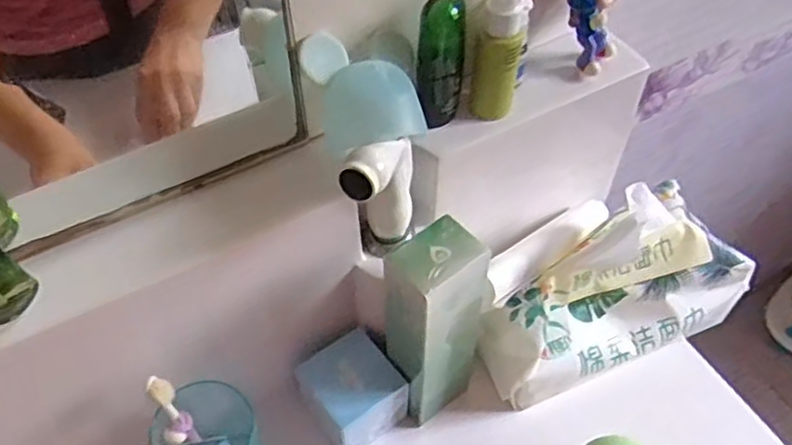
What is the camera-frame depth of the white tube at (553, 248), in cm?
52.3
